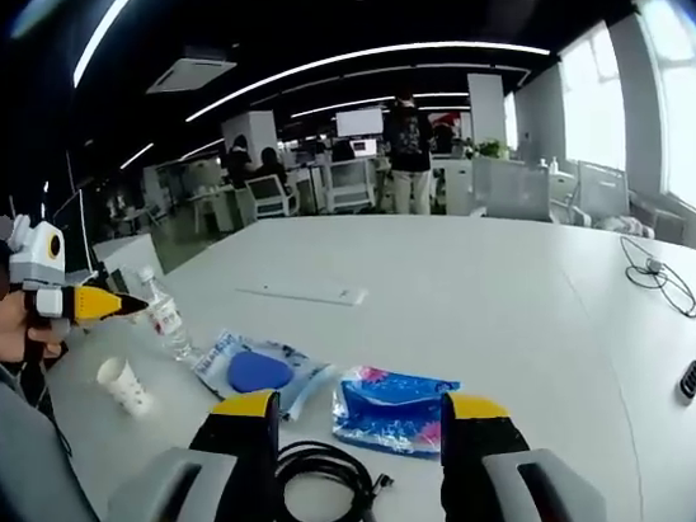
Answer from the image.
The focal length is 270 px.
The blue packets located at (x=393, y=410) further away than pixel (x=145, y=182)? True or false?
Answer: false
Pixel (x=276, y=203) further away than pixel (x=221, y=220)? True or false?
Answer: false
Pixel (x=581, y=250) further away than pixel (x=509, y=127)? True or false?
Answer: false
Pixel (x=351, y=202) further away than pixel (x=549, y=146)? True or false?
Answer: false
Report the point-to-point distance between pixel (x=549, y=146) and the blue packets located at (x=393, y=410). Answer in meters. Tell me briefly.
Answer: The distance is about 5.11 m.
